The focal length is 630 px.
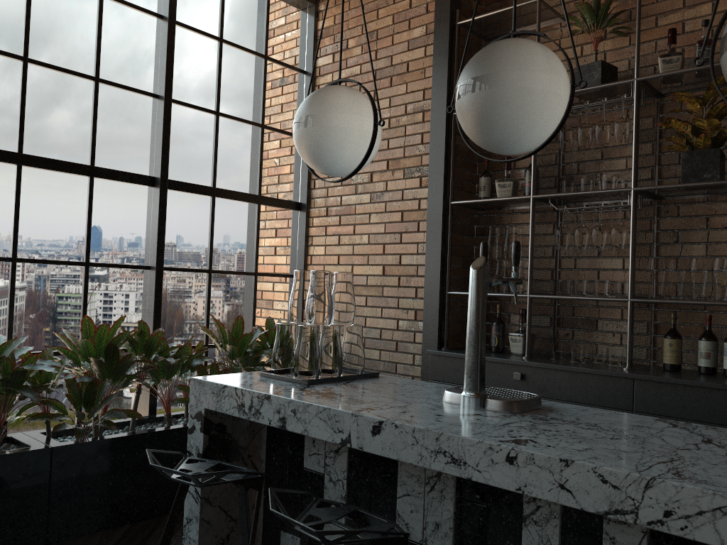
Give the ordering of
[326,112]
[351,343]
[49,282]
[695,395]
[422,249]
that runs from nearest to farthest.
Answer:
[326,112] → [351,343] → [695,395] → [49,282] → [422,249]

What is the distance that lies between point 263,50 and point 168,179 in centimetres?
126

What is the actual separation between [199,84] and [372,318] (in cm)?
195

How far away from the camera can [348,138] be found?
2234 mm

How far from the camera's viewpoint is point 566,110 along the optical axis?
177cm

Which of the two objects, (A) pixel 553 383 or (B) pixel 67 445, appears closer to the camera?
(B) pixel 67 445

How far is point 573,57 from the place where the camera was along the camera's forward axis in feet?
12.7

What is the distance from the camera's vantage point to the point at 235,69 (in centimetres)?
438

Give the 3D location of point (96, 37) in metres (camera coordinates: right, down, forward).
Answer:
(-1.55, -1.37, 3.65)

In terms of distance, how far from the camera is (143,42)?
12.7ft

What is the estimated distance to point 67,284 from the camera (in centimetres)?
355

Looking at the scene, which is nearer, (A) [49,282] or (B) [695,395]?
(B) [695,395]

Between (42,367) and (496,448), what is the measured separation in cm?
225

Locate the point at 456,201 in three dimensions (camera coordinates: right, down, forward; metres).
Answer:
(0.59, -0.45, 3.95)

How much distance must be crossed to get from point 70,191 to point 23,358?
0.98m

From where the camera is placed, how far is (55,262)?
11.5ft

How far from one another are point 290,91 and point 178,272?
1661mm

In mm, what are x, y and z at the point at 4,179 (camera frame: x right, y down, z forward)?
(-1882, -490, 3302)

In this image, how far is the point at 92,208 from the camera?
144 inches

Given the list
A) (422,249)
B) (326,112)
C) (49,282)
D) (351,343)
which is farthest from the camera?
(422,249)

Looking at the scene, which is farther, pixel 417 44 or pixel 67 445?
pixel 417 44

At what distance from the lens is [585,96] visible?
3.59 m

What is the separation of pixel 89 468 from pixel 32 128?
71.7 inches
